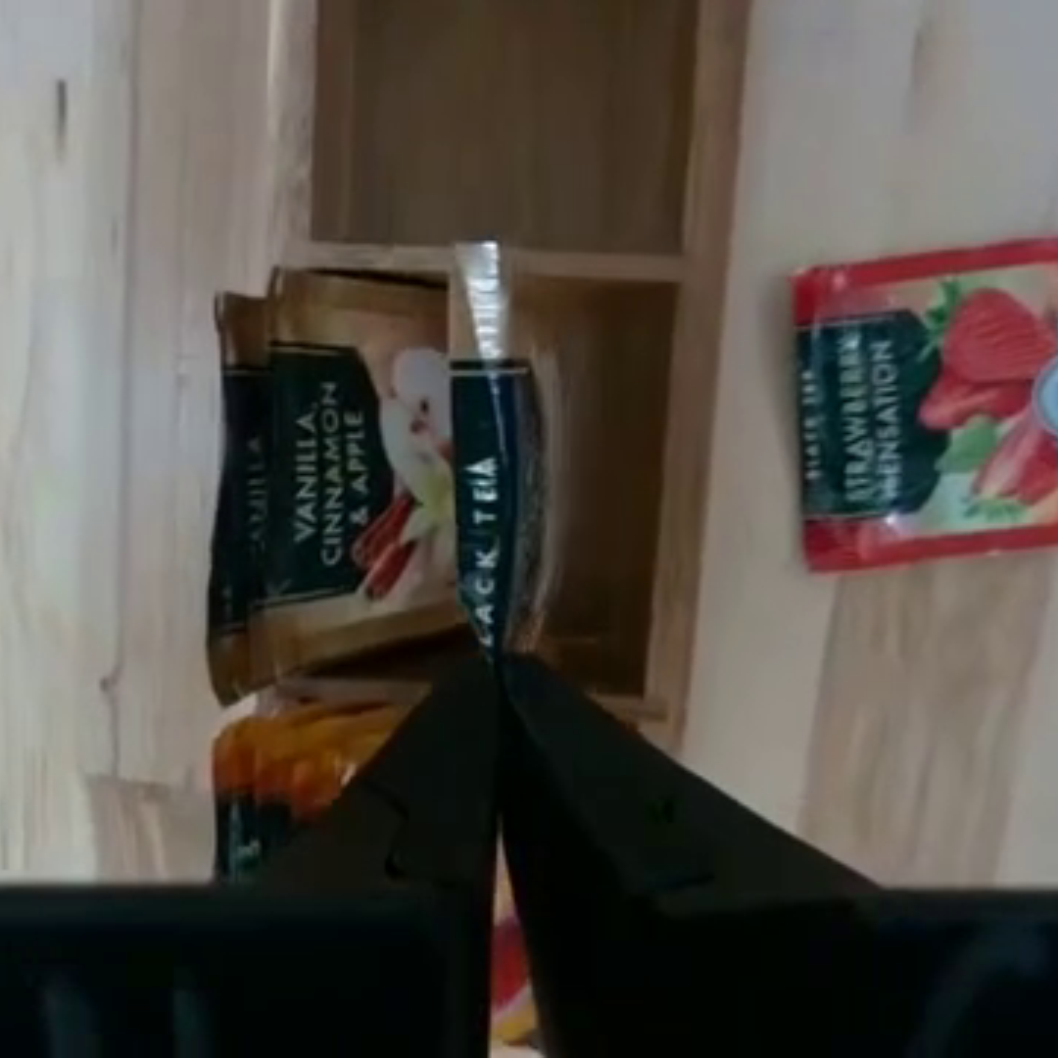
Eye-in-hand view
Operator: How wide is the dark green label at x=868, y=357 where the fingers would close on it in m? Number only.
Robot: 0.024
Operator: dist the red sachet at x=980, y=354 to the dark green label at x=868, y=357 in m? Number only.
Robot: 0.022
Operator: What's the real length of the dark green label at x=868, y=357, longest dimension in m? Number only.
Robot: 0.042
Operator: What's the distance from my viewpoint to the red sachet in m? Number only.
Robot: 0.196
